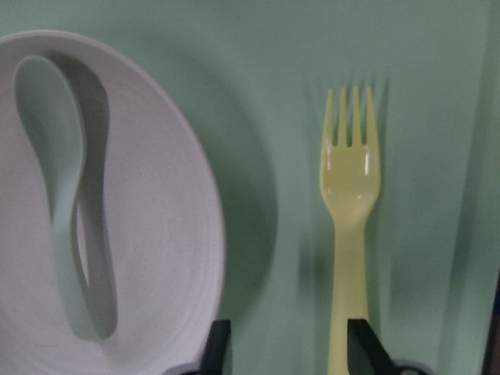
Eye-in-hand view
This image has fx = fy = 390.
| fingers to the plate @ [162, 205] forward along the approach axis | 42 mm |
| the plate @ [162, 205] up/down offset (gripper frame) | up 52 mm |
| lateral correction for the plate @ [162, 205] | left |
| the fork @ [350, 175] lateral side relative to the gripper | right |
